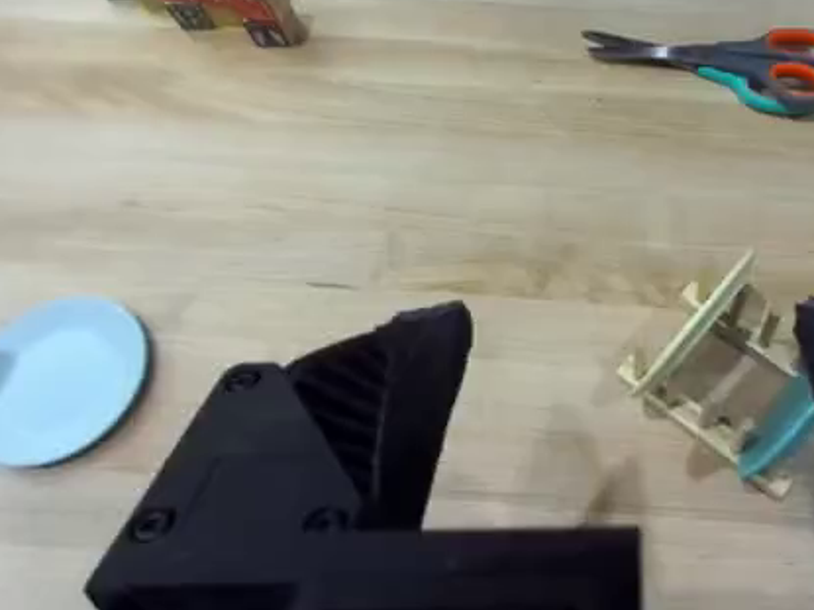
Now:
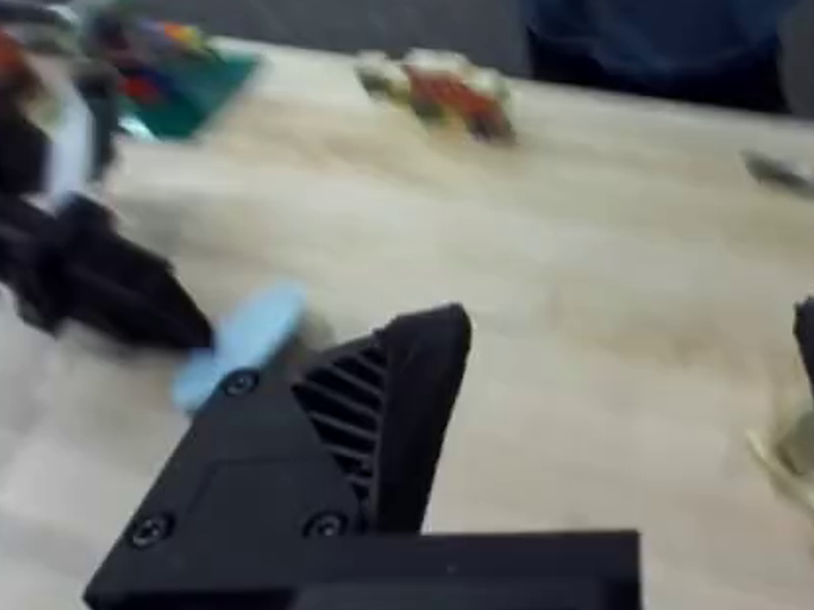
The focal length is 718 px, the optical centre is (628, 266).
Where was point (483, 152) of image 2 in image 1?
[277, 65]
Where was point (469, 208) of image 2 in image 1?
[274, 144]
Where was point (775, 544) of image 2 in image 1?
[658, 474]
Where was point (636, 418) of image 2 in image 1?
[504, 368]
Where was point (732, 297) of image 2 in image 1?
[587, 209]
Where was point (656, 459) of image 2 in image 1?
[530, 409]
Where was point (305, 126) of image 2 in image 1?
[40, 58]
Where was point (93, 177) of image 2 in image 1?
out of view
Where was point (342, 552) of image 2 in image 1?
on the gripper
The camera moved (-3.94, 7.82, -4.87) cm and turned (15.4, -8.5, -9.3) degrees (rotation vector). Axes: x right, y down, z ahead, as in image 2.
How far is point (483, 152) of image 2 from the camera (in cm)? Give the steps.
Same point in image 1: (277, 65)
Lens distortion: small
Without the rotation = (277, 65) rotated by (-15.4, 8.5, 9.3) degrees = (431, 228)
Shift in y = 228 - 152 = 76 px
Pixels from centre = 228 - 266 = -38 px
Depth = (focal length · move down - pixels from centre · move ahead) / shift = (718 · 7.82 - (-38) · (-4.87)) / 76 = (5614.76 - 185.06) / 76 = 5429.7 / 76 = 71.4 cm
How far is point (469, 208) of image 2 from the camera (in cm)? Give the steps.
Same point in image 1: (274, 144)
Lens distortion: small
Without the rotation = (274, 144) rotated by (-15.4, 8.5, 9.3) degrees = (410, 296)
Shift in y = 296 - 208 = 88 px
Pixels from centre = 296 - 266 = 30 px
Depth = (focal length · move down - pixels from centre · move ahead) / shift = (718 · 7.82 - 30 · (-4.87)) / 88 = (5614.76 - (-146.1)) / 88 = 5760.86 / 88 = 65.5 cm
